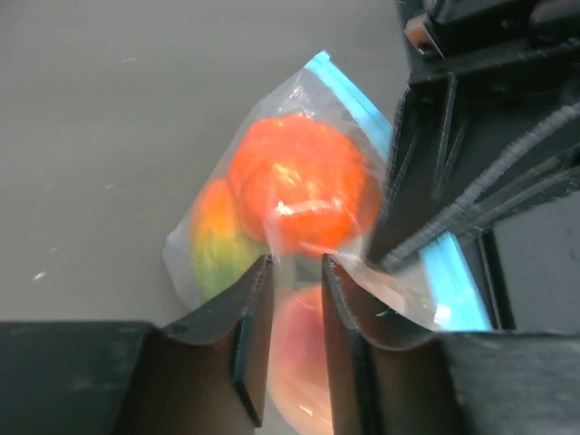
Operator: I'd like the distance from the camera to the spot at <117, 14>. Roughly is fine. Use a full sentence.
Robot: Measured from the camera, the spot at <117, 14> is 30 cm away.
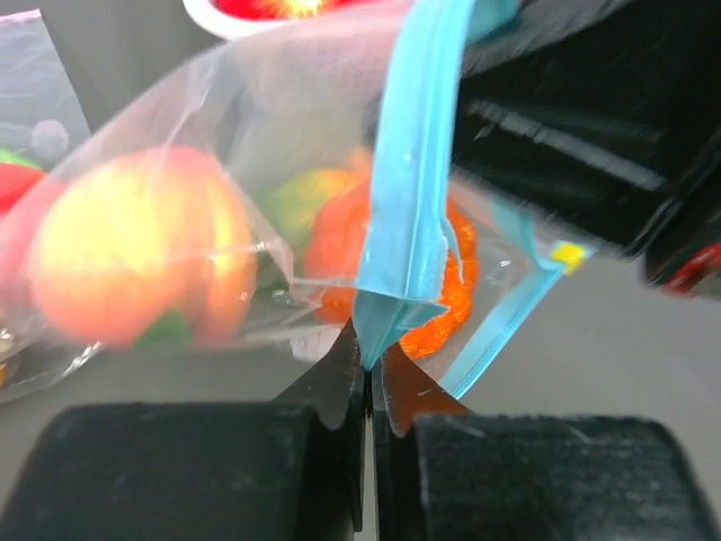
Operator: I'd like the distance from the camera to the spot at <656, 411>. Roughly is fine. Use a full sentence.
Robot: Measured from the camera, the spot at <656, 411> is 29 cm away.
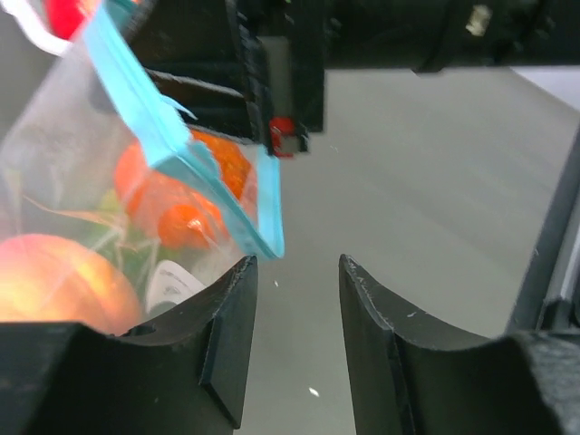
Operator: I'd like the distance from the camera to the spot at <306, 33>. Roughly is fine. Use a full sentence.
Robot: Measured from the camera, the spot at <306, 33> is 9 cm away.
